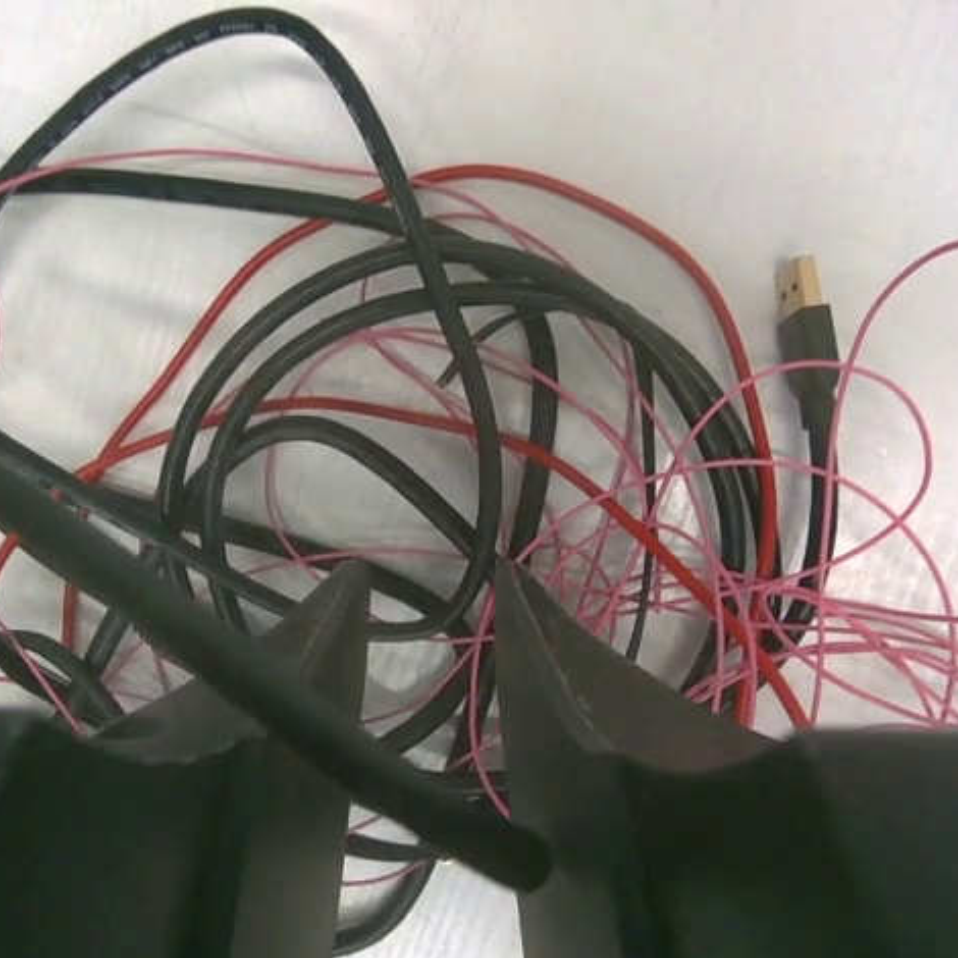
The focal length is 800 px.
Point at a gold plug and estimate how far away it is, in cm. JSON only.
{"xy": [797, 300], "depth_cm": 18.7}
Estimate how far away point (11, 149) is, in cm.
21.8
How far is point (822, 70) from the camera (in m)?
0.186
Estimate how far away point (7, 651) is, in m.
0.199
